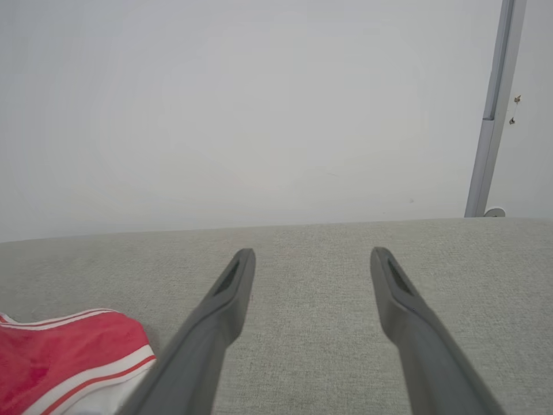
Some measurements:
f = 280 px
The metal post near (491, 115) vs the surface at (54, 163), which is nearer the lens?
the metal post near (491, 115)
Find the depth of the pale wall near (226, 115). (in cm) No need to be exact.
about 50cm
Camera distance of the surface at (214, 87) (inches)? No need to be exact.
about 19in
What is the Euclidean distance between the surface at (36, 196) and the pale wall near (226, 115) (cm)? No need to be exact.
about 47cm
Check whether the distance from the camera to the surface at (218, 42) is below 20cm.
no
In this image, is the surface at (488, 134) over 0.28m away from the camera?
yes
